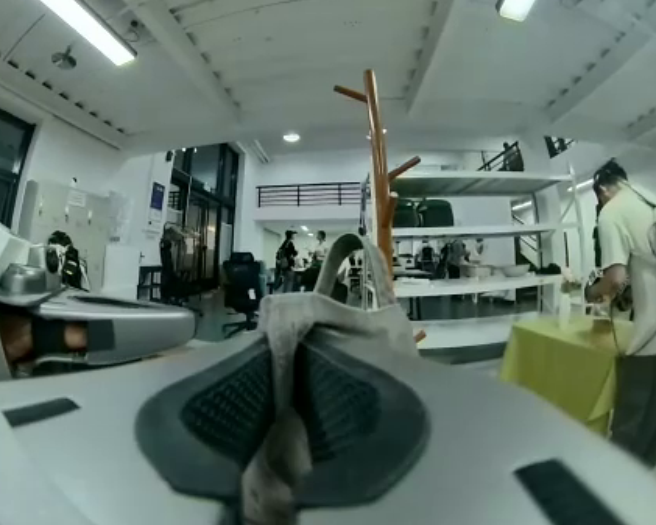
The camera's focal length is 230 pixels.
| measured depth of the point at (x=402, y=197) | 2.081 m. |
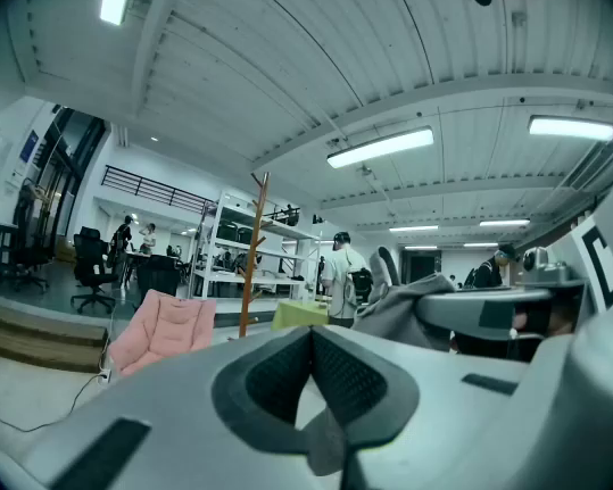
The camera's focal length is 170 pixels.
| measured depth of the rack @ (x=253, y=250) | 0.801 m. |
